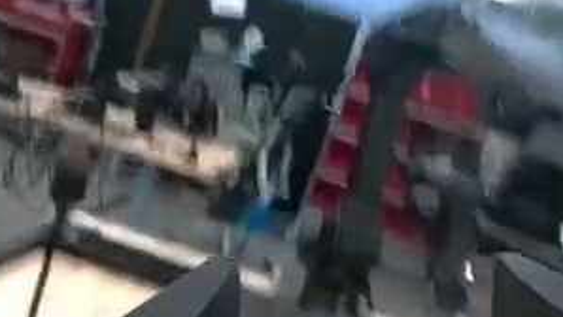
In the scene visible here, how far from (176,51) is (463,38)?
4198 millimetres

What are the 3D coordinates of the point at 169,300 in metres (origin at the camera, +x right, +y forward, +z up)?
(-0.015, 0.085, -0.020)

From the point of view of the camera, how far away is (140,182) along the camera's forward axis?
8.366ft

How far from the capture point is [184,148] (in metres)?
2.40

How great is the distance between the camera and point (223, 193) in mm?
3002

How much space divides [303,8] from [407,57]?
13.087 ft

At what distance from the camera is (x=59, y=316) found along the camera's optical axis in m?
0.64

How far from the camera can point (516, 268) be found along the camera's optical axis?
3.69 inches

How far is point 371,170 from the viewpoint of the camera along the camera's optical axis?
75.8cm

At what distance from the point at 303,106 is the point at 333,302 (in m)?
3.15

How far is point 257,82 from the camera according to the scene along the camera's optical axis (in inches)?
180.70

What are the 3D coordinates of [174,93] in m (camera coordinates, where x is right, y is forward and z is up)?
(-0.477, 2.805, 0.292)

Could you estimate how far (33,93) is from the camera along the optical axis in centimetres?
235.7

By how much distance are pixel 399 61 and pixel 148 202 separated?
198.2 centimetres

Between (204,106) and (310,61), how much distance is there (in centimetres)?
188.6

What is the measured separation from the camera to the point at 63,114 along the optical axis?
227.2cm

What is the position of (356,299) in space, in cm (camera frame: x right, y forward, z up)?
(10.2, 81.8, -19.1)
